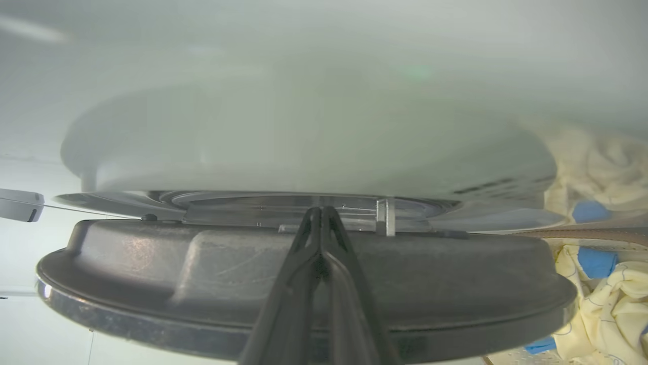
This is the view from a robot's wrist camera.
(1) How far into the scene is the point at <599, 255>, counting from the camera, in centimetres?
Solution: 35.5 centimetres, roughly.
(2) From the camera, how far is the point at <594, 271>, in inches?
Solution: 13.9 inches.
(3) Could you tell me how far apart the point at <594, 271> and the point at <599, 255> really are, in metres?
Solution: Roughly 0.025 metres.
